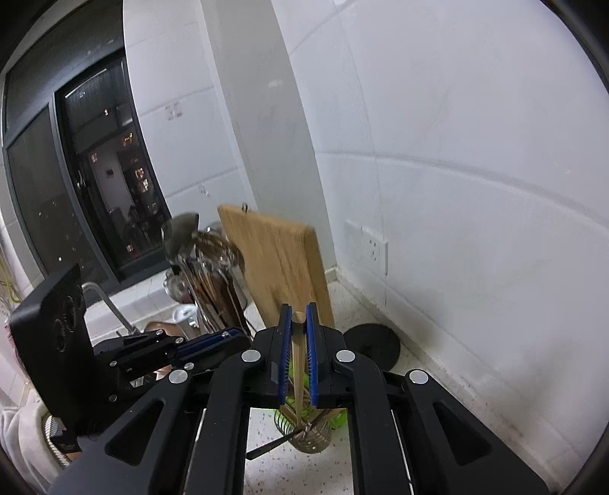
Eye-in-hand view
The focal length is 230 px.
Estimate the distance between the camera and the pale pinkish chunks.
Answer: not in view
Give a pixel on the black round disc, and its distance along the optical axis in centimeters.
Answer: 375,345, 51.4cm
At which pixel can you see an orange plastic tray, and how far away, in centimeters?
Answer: not in the image
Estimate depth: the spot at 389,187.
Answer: approximately 38.9cm
